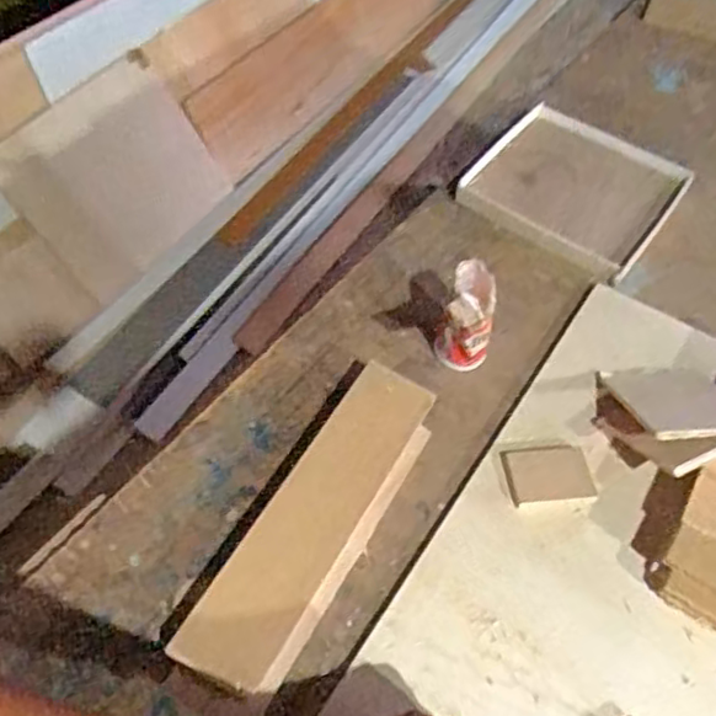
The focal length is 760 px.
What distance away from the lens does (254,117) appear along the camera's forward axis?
1.578 meters

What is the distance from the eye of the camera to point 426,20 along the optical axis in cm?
184.8

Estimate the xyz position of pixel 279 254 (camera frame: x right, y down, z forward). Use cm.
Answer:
(-16.2, -21.6, 158.8)

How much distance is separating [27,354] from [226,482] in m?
1.077

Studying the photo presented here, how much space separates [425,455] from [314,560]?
122mm

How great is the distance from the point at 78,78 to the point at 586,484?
3.902 ft

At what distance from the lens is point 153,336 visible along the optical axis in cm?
143.8

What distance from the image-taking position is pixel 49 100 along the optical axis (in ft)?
4.361

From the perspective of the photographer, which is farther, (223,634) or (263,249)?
(263,249)

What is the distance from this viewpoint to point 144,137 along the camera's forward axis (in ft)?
4.801

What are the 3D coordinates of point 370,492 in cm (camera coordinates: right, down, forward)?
(0.9, 8.9, 50.7)

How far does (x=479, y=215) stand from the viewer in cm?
69.1

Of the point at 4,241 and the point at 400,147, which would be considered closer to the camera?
the point at 4,241

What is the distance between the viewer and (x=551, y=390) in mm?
583

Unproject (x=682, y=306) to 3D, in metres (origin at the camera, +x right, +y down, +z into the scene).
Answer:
(0.276, -0.044, 0.652)

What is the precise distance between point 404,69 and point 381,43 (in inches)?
3.29

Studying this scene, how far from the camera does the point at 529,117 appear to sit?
75.1 centimetres

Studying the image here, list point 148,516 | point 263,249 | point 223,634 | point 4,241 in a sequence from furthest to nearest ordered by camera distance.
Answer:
point 263,249, point 4,241, point 148,516, point 223,634

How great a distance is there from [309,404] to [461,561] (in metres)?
0.161

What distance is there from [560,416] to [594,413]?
0.090 feet

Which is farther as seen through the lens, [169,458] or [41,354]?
[41,354]

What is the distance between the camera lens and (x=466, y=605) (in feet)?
1.567

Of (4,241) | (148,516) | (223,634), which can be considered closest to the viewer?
(223,634)
